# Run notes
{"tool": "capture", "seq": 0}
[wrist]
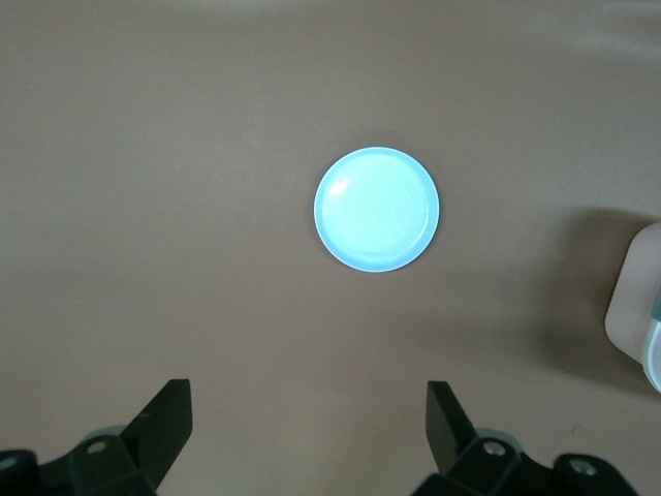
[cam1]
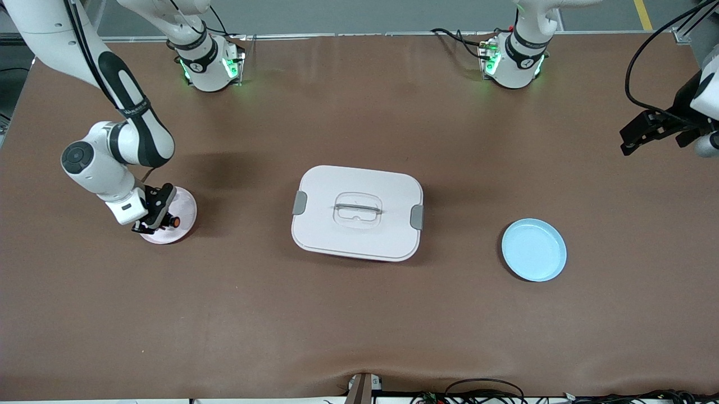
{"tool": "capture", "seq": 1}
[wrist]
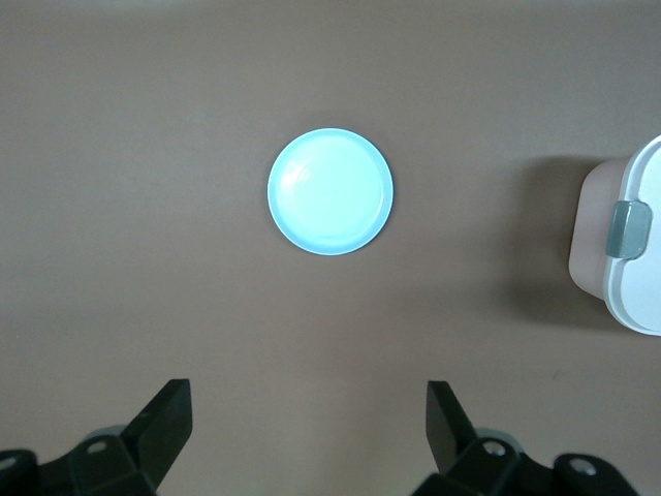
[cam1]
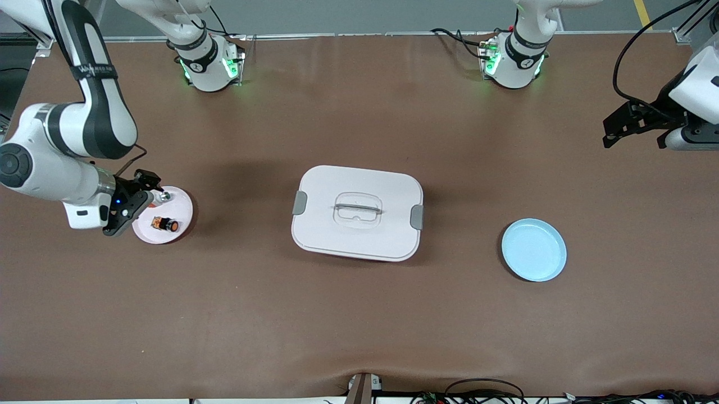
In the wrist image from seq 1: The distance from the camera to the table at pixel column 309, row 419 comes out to 660 millimetres.
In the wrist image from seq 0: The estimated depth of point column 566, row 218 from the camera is 589 millimetres.
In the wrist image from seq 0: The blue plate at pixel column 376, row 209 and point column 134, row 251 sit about 403 millimetres from each other.
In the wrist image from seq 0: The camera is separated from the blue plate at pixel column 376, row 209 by 609 millimetres.
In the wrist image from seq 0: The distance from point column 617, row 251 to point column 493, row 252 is 179 millimetres.
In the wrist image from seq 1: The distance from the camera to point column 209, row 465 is 677 millimetres.
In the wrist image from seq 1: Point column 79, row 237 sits 633 millimetres from the camera.
